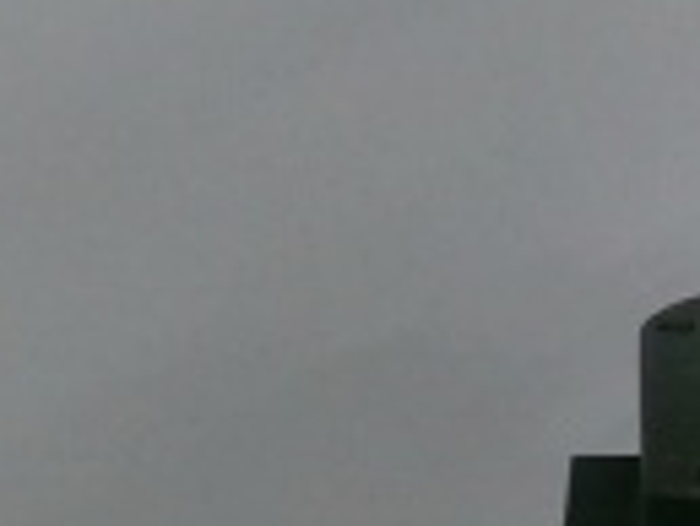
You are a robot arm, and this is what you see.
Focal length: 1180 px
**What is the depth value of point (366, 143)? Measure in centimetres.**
roughly 16.5 cm

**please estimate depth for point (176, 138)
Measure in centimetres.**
roughly 17.2 cm

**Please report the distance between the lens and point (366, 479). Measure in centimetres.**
roughly 14.3 cm

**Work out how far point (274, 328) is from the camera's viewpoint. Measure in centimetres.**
roughly 15.5 cm

